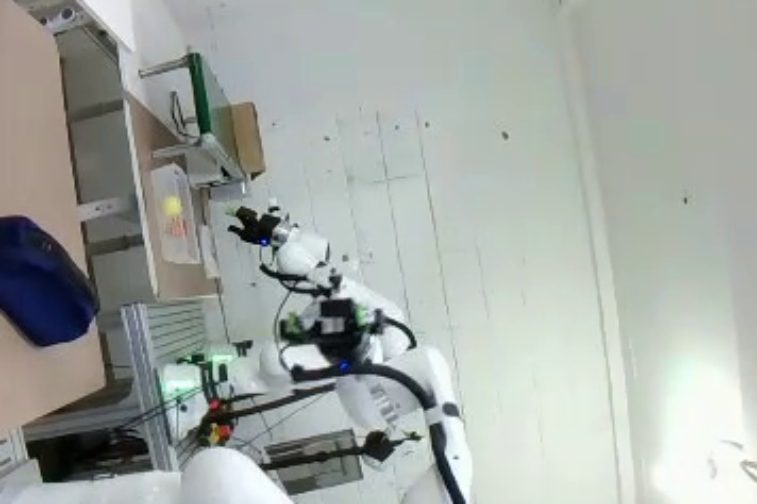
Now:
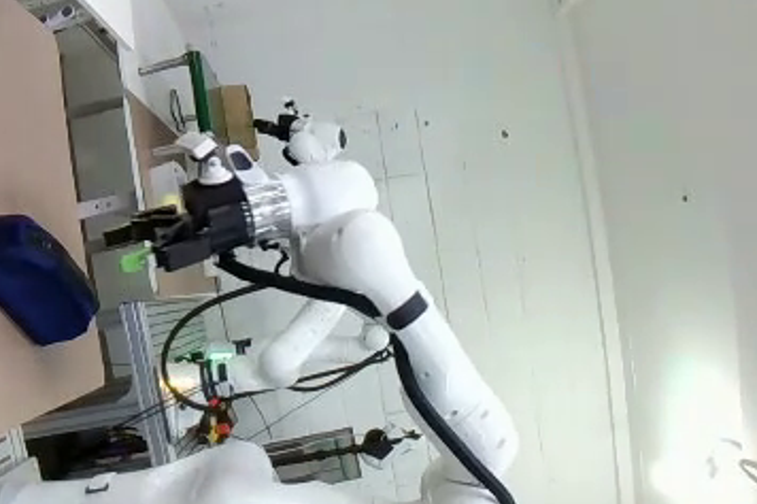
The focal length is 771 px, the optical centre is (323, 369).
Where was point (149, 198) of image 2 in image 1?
[150, 200]
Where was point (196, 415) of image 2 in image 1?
[197, 417]
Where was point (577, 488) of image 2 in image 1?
[578, 489]
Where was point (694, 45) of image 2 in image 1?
[694, 46]
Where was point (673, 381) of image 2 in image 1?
[673, 382]
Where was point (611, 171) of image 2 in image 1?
[611, 172]
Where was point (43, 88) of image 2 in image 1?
[43, 90]
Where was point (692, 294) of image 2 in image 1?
[692, 295]
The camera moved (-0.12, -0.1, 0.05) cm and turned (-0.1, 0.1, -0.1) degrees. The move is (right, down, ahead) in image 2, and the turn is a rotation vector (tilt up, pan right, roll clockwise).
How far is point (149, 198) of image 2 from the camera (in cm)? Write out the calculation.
In image 1: (150, 200)
Lens distortion: small
Corrected for the turn = (150, 200) rotated by (0.1, -0.1, 0.1) degrees = (149, 198)
Disparity in x = 149 - 149 = 0 px, too small to triangulate
Depth by eye ≈ 206.9 cm
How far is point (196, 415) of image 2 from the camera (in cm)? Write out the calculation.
In image 1: (197, 417)
Lens distortion: small
Corrected for the turn = (197, 417) rotated by (0.1, -0.1, 0.1) degrees = (196, 415)
Disparity in x = 196 - 196 = 0 px, too small to triangulate
Depth by eye ≈ 221.7 cm
